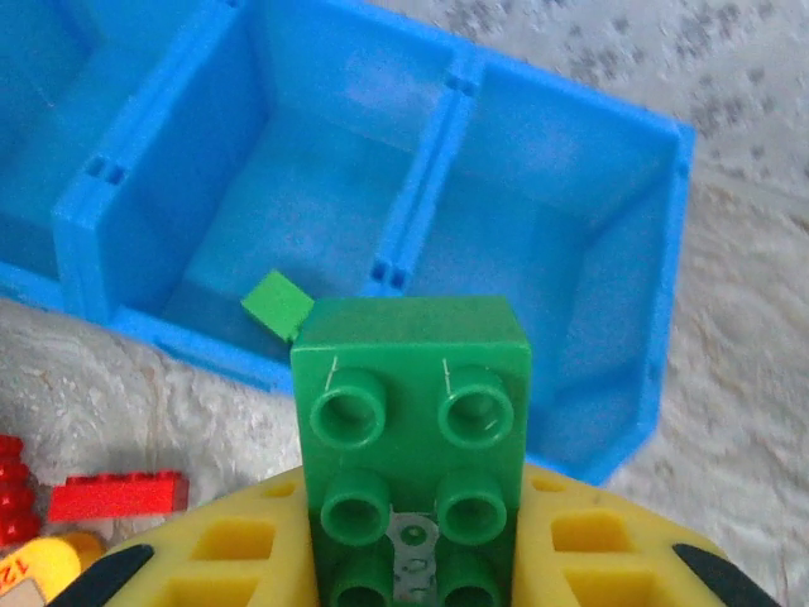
After rotating this photo by 180 degrees, is the green lego near x=411, y=385 to the right or left of the red lego near x=139, y=493?
Answer: Left.
With the least rotation, the arm should get the blue bin near x=80, y=60 off the edge of the image. Should the camera yaw right or left?
Answer: Right.
Looking through the back of a transparency of this image, is the red lego near x=139, y=493 on the right or left of the green lego near x=411, y=385?
Answer: Right.
If the robot must leave behind whichever item appears nearer the top of the photo, which of the red lego near x=139, y=493 or the green lego near x=411, y=385 does it take?
Answer: The red lego.
If the photo is rotated 90 degrees clockwise, which ends up farther left: the green lego near x=411, y=385 or the red lego near x=139, y=493?
Answer: The red lego.
